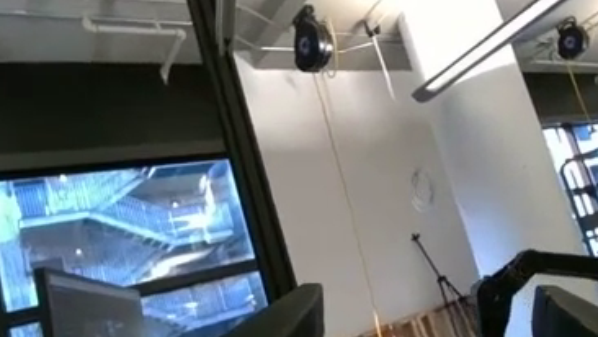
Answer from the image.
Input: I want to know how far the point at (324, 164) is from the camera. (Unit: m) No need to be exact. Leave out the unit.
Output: 3.6
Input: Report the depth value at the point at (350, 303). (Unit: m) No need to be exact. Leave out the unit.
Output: 3.4
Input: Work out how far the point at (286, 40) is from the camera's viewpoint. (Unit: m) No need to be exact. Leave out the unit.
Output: 3.7
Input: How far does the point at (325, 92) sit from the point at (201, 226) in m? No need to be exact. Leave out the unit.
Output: 1.3
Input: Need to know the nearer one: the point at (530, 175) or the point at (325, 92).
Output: point at (530, 175)
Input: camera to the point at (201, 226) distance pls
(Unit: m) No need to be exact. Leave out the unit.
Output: 3.6
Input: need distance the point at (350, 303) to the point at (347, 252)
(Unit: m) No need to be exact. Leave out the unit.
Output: 0.3
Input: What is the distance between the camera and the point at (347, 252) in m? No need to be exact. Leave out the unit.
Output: 3.5
